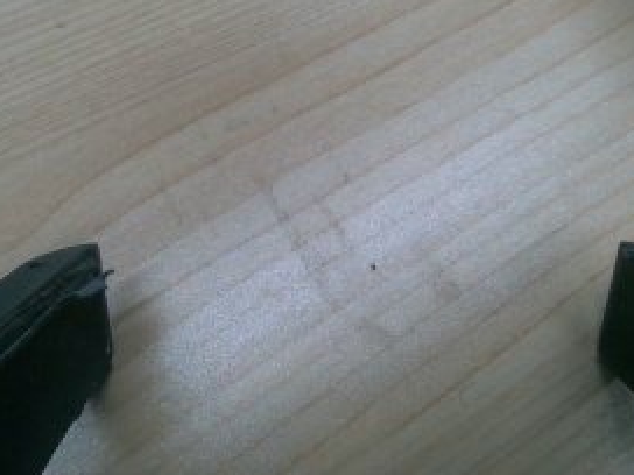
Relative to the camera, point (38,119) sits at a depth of 11.2 cm.
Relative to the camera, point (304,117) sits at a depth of 11.4 cm.
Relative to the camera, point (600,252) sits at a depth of 10.6 cm.
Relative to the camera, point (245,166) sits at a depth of 10.9 cm.
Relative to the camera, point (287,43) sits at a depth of 12.0 cm.
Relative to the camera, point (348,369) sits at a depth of 9.7 cm.
